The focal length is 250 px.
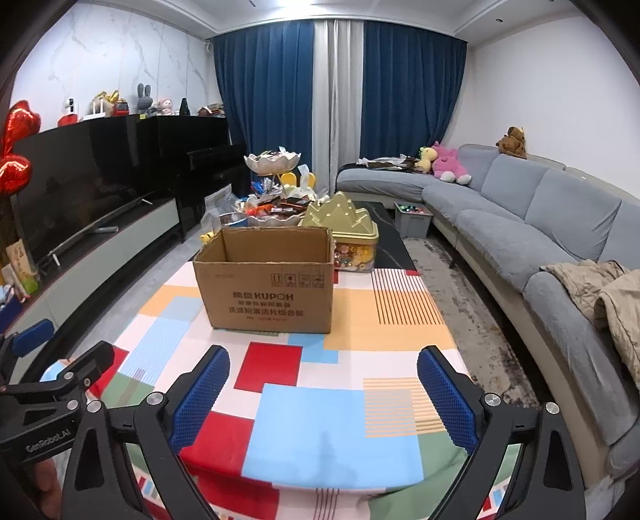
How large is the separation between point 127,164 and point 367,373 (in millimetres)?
2026

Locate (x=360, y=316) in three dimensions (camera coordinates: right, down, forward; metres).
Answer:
(0.073, 0.082, 0.487)

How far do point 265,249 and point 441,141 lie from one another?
2.87 metres

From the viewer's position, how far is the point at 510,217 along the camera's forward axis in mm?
1241

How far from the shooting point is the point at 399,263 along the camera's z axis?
2.220ft

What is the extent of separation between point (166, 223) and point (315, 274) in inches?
66.79

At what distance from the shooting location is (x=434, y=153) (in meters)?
2.25

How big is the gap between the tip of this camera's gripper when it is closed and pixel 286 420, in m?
0.24

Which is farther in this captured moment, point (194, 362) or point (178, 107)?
point (178, 107)

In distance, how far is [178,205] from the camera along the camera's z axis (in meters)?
1.65

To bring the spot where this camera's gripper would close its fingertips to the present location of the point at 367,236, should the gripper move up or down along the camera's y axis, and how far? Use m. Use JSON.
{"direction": "up", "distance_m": 0.130}

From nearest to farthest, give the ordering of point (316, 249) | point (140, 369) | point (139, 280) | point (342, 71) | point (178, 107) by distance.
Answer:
point (140, 369), point (316, 249), point (139, 280), point (178, 107), point (342, 71)

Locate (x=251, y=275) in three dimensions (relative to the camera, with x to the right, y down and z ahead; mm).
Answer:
(-112, 1, 372)

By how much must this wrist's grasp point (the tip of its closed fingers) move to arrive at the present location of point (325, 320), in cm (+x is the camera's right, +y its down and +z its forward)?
(0.3, 4.1, 29.3)

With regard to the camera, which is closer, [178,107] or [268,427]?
[268,427]

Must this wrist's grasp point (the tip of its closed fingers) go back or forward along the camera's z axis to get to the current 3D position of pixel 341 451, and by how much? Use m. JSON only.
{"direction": "forward", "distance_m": 0.125}

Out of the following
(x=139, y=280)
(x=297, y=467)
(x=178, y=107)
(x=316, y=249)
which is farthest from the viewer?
(x=178, y=107)

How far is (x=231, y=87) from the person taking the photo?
7.067 ft

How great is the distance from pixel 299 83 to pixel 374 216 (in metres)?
2.21

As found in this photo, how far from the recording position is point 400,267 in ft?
2.17

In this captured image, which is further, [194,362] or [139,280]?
[139,280]

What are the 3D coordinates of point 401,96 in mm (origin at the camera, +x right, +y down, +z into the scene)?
(882, -2032, 2152)

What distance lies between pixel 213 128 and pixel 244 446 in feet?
9.39

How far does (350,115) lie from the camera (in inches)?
92.04

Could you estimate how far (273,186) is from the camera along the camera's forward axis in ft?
3.74

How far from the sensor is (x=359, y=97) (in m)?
2.21

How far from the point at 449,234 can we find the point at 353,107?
1870mm
